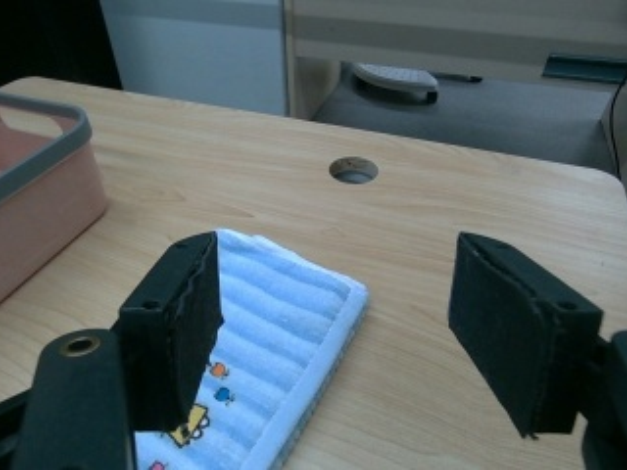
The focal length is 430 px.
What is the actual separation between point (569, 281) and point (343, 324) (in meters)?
0.178

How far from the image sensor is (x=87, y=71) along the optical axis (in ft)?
4.508

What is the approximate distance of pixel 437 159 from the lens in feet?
1.456

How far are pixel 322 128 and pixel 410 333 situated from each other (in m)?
0.290

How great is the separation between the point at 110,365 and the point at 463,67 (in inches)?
55.40

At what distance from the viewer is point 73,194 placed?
333 mm

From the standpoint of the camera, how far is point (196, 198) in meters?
0.393

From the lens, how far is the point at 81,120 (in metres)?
0.324

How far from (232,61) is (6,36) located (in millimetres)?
721

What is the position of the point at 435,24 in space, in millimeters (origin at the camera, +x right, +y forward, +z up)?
(351, 1232, 606)

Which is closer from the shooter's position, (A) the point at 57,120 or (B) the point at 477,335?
(B) the point at 477,335

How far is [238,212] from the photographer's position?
1.240 ft

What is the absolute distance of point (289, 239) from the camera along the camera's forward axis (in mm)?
351

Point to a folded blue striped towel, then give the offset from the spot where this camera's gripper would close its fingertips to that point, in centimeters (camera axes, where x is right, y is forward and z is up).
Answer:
(287,314), offset (-2.2, 15.9, -4.2)

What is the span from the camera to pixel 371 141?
47.2cm

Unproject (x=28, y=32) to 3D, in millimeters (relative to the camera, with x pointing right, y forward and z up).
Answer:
(-904, 1306, 643)

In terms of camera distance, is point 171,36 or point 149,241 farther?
point 171,36

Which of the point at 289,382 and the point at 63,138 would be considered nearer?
the point at 289,382
